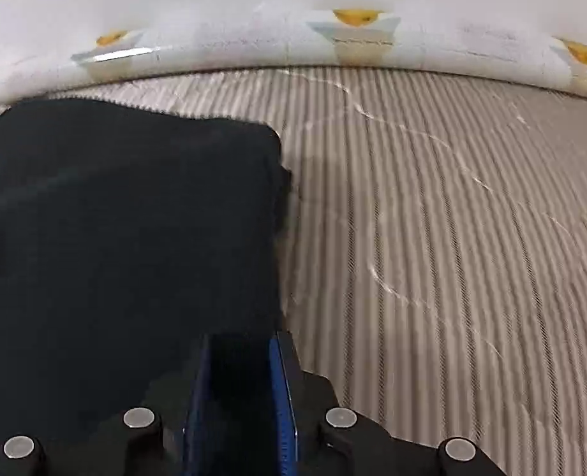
Measured from the camera, point (x=96, y=464) is two inches away.
Of point (x=147, y=362) and point (x=109, y=60), the camera is farther from point (x=109, y=60).
The segment joining point (x=231, y=216) and point (x=147, y=362) has a length of three inches.
Looking at point (x=568, y=301) and point (x=231, y=216), what sits nearer the lens is point (x=231, y=216).
